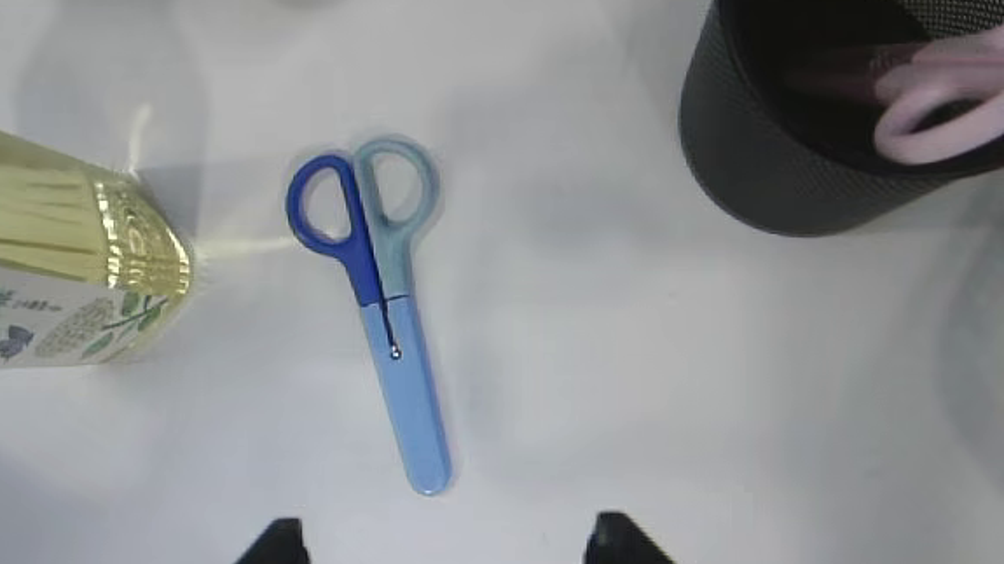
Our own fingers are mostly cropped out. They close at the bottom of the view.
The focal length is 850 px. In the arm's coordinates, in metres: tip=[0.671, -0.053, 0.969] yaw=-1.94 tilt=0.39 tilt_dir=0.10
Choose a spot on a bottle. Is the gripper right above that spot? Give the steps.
Bottle: at (32, 257)
Spot straight below the gripper: (523, 398)
Offset right in the image ≈ -0.119 m
Offset up in the image ≈ 0.044 m
Image right, in the arm's axes = (cos(yaw), sin(yaw)) = (cos(-1.94), sin(-1.94)) = (-0.361, -0.933)
Image up, in the arm's axes = (-sin(yaw), cos(yaw)) = (0.933, -0.361)
Move = offset right * image right + offset up * image up = -0.119 * (-0.361, -0.933) + 0.044 * (0.933, -0.361) = (0.084, 0.095) m
Target = tip + move = (0.671, -0.053) + (0.084, 0.095) = (0.755, 0.042) m
Distance to move = sqrt(0.084^2 + 0.095^2) = 0.127 m
Lined up (within 0.02 m)? 0.127 >= 0.02, so no
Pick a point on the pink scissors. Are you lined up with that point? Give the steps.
Pink scissors: at (921, 77)
Spot straight below the gripper: (523, 398)
Offset right in the image ≈ 0.092 m
Offset up in the image ≈ 0.083 m
Image right, in the arm's axes = (cos(yaw), sin(yaw)) = (cos(-1.94), sin(-1.94)) = (-0.361, -0.933)
Image up, in the arm's axes = (-sin(yaw), cos(yaw)) = (0.933, -0.361)
Move = offset right * image right + offset up * image up = 0.092 * (-0.361, -0.933) + 0.083 * (0.933, -0.361) = (0.044, -0.116) m
Target = tip + move = (0.671, -0.053) + (0.044, -0.116) = (0.715, -0.169) m
Distance to move = sqrt(0.044^2 + (-0.116)^2) = 0.124 m
Lined up (within 0.02 m)? 0.124 >= 0.02, so no
